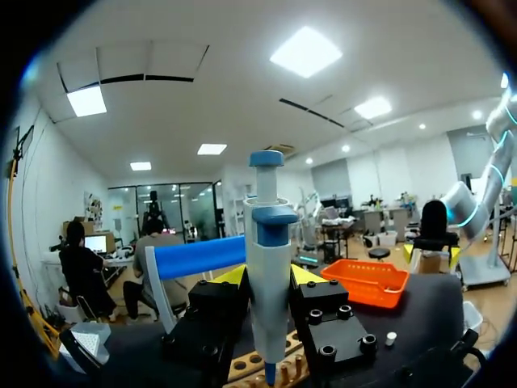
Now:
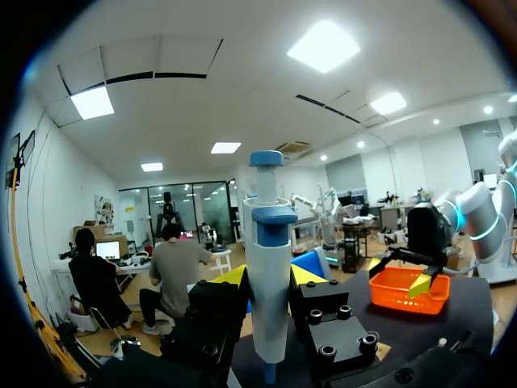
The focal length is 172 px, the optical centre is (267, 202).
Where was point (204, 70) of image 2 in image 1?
[192, 74]
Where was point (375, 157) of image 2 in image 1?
[360, 161]
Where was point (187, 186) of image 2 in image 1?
[174, 186]
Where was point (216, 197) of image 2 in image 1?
[203, 198]
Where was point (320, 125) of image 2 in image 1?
[304, 129]
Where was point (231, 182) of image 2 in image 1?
[218, 183]
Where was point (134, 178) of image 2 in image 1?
[123, 176]
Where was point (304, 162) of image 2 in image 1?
[290, 166]
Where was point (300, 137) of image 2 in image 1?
[284, 140]
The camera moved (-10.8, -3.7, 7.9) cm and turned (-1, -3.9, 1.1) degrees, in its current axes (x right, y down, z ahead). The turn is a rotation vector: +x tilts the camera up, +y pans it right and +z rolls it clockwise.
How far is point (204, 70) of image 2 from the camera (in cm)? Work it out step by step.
In image 1: (192, 74)
Lens distortion: too large to triangulate
Estimated depth ≈ 133.0 cm
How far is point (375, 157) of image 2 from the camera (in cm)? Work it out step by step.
In image 1: (360, 161)
Lens distortion: too large to triangulate
Estimated depth ≈ 461.3 cm
